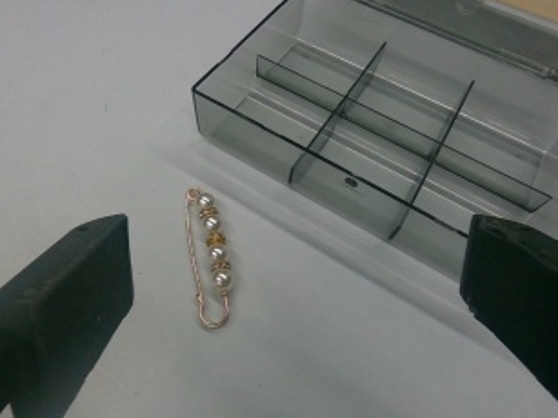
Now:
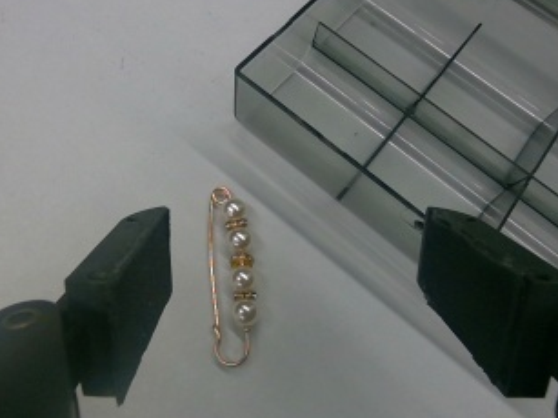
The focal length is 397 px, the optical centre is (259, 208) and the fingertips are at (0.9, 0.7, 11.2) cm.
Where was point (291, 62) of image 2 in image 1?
[242, 89]
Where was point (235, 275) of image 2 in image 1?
[211, 252]
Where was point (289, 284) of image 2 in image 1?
[258, 256]
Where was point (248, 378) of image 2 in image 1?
[230, 336]
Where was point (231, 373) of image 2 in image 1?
[215, 333]
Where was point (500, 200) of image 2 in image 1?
[431, 173]
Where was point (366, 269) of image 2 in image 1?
[322, 239]
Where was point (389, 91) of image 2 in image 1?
[322, 99]
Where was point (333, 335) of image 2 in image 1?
[300, 292]
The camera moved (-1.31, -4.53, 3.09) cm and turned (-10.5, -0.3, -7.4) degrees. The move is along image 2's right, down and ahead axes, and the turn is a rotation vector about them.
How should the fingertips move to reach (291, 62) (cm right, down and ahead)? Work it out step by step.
Same point in image 1: (242, 89)
Lens distortion: small
Corrected for the turn = (242, 89) rotated by (10.5, 0.3, 7.4) degrees = (264, 3)
Disparity in y = 3 - 62 = -59 px
Pixels from centre = 3 - 208 = -205 px
Depth = (focal length * move down - pixels from centre * move ahead) / disparity = (397 * (-4.53) - (-205) * 3.09) / (-59) = (-1798.41 - (-633.45)) / (-59) = -1164.96 / (-59) = 19.7 cm
Right of the camera = (x - centre x) * depth / focal length = (291 - 259) * 19.7 / 397 = 1.6 cm
Down from the camera = (y - centre y) * depth / focal length = (62 - 208) * 19.7 / 397 = -7.2 cm
Offset = (right, down, depth) - fingertips = (1.6, -7.2, 19.7) - (0.9, 0.7, 11.2) = (0.7, -7.9, 8.5) cm
Is that point where the fingertips would close? no
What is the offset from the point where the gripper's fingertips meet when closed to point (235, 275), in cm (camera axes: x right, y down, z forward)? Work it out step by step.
Same point in image 1: (211, 252)
Lens distortion: small
Corrected for the turn = (211, 252) rotated by (10.5, 0.3, 7.4) degrees = (213, 173)
Disparity in y = 173 - 275 = -102 px
Pixels from centre = 173 - 208 = -35 px
Depth = (focal length * move down - pixels from centre * move ahead) / disparity = (397 * (-4.53) - (-35) * 3.09) / (-102) = (-1798.41 - (-108.15)) / (-102) = -1690.26 / (-102) = 16.6 cm
Right of the camera = (x - centre x) * depth / focal length = (235 - 259) * 16.6 / 397 = -1.0 cm
Down from the camera = (y - centre y) * depth / focal length = (275 - 208) * 16.6 / 397 = 2.8 cm
Offset = (right, down, depth) - fingertips = (-1.0, 2.8, 16.6) - (0.9, 0.7, 11.2) = (-1.9, 2.1, 5.4) cm
Is that point where the fingertips would close? no
